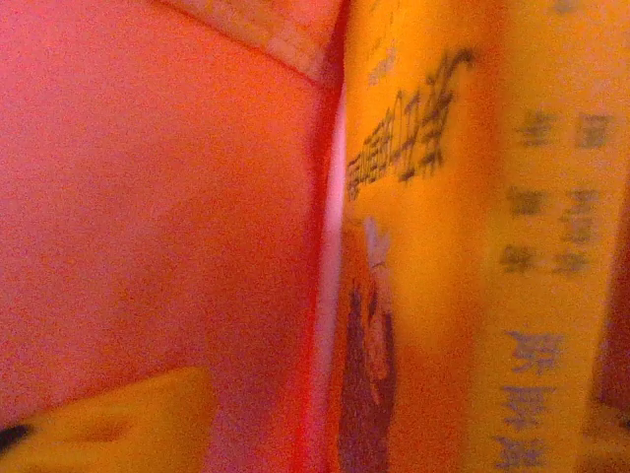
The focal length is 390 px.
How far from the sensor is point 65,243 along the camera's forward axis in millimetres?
71

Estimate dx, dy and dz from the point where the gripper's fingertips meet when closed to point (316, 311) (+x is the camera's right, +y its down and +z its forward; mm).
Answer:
(-2, -13, 26)

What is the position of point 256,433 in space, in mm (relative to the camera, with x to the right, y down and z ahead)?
(-17, 55, 110)

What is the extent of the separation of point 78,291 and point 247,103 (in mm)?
56

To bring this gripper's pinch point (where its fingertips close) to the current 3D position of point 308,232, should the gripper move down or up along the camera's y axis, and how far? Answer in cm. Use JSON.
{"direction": "up", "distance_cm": 3.7}

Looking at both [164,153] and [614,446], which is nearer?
[614,446]

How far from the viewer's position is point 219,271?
9.6 centimetres

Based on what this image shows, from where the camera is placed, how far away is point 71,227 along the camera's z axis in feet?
0.234

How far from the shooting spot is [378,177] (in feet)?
0.254

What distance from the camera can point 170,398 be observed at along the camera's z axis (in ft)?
0.251

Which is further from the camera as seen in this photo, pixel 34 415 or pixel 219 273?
pixel 219 273

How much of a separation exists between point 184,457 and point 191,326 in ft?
0.092

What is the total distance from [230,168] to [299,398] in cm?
7.3

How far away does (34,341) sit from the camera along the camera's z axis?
0.230 feet

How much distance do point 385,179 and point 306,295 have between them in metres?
0.053

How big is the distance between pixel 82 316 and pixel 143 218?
2.2 cm

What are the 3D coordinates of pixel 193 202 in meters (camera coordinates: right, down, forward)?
(-0.027, -0.009, 0.088)

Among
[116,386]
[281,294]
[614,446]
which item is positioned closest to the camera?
[614,446]

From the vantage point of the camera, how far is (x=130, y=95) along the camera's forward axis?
0.076 m

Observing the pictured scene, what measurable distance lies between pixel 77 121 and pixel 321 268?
2.82 inches

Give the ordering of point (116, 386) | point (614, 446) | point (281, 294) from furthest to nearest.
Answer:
point (281, 294), point (116, 386), point (614, 446)

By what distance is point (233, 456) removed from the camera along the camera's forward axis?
105 mm

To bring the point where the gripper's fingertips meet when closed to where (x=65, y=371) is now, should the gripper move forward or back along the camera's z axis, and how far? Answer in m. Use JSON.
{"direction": "back", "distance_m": 0.018}

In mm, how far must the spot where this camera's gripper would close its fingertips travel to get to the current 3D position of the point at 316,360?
28

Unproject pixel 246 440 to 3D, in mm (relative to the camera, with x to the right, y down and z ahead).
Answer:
(-19, 56, 107)

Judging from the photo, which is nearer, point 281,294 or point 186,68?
point 186,68

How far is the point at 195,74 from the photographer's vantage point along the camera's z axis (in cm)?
8.6
